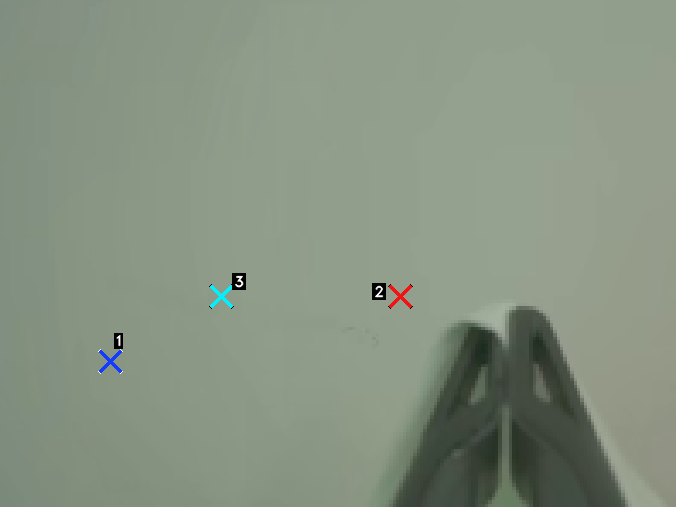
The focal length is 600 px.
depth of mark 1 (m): 0.25
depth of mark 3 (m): 0.25
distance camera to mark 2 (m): 0.26
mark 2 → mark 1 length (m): 0.11
